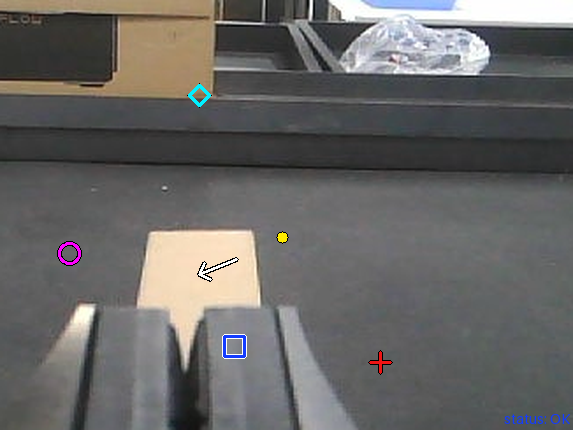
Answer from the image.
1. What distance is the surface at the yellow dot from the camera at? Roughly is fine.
0.82 m
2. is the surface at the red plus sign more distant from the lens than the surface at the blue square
Yes
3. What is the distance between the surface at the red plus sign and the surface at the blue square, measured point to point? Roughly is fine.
0.55 m
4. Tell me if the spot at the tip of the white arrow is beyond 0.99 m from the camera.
No
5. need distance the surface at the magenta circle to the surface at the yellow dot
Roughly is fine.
0.20 m
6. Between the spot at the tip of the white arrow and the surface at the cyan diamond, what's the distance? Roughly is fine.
0.57 m
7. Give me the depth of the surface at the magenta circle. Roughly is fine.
0.75 m
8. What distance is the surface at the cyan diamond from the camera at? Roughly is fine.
0.97 m
